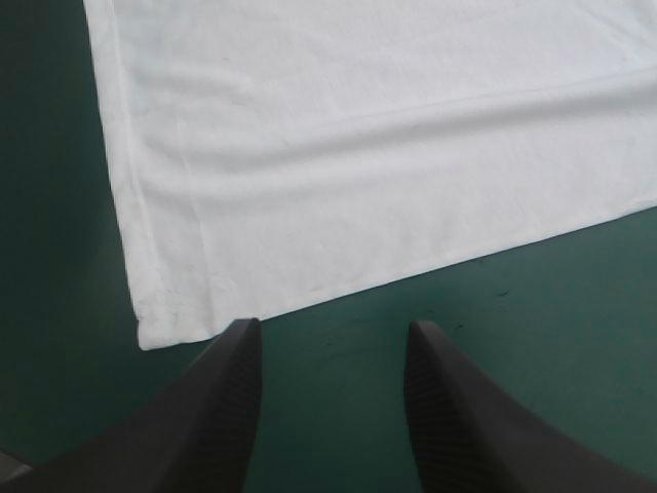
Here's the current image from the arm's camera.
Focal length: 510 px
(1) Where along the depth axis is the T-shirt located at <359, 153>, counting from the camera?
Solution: 0.326 m
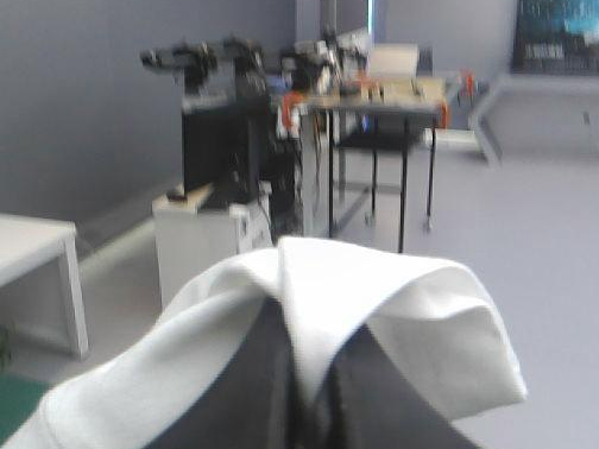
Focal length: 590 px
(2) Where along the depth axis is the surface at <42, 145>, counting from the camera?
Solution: 2.706 m
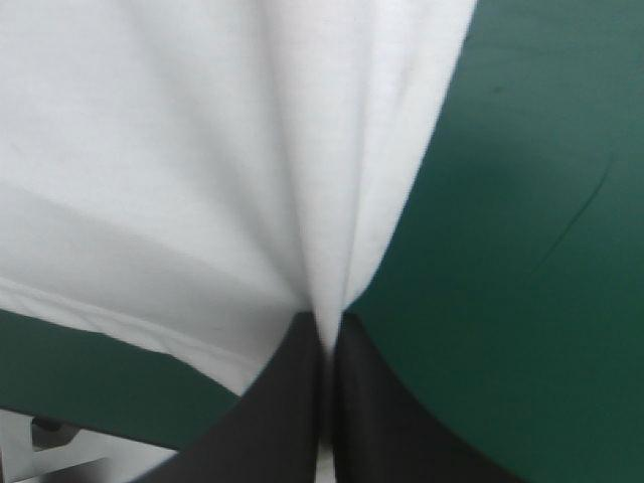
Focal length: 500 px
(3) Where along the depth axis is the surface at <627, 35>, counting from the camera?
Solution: 0.132 m
